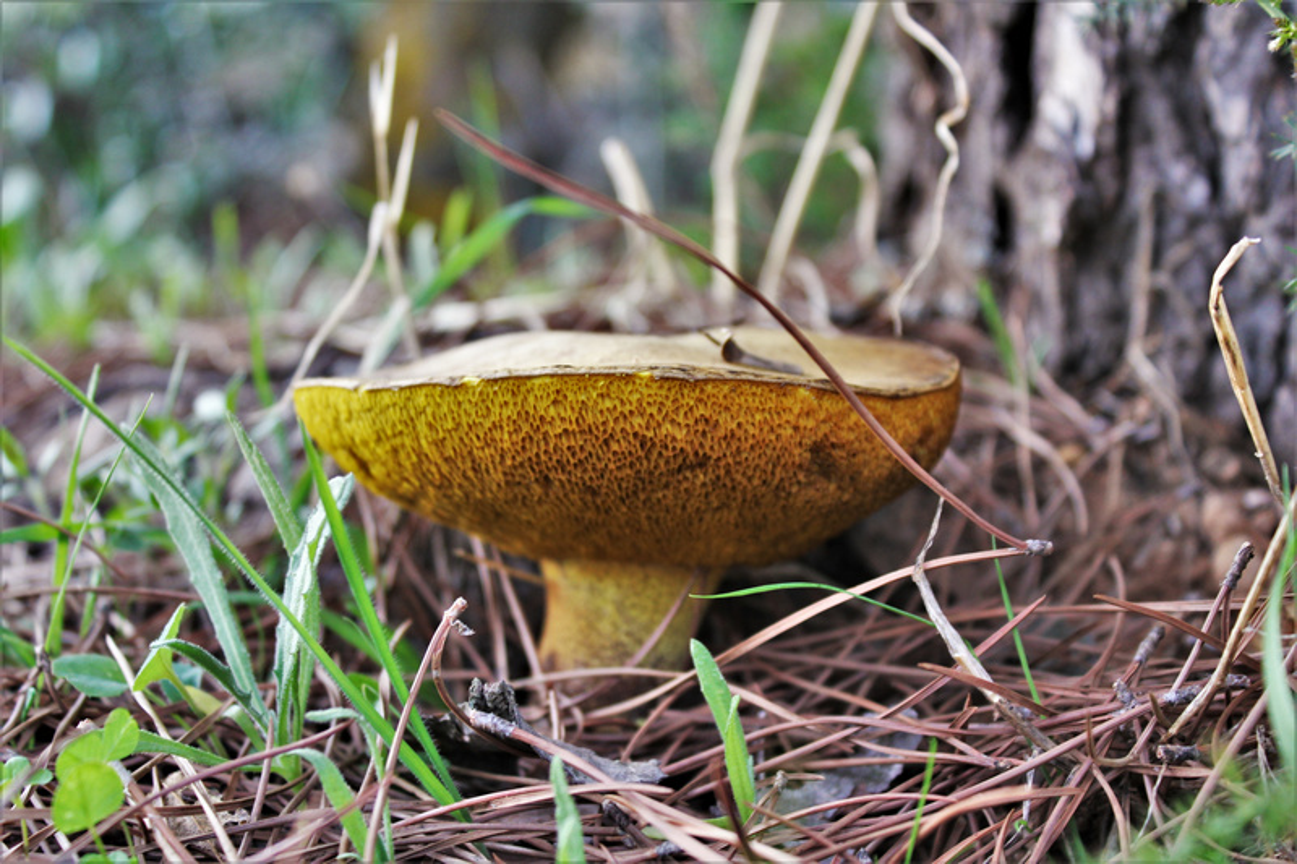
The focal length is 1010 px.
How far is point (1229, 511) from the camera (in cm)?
21.2
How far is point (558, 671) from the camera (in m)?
0.195
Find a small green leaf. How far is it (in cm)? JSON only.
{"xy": [214, 671], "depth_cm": 15.5}
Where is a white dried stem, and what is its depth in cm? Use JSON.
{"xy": [1241, 370], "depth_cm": 14.2}
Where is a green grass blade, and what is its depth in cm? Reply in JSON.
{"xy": [367, 605], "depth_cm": 14.7}
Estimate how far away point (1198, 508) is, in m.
0.217
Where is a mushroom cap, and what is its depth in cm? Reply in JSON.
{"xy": [639, 440], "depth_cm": 14.8}
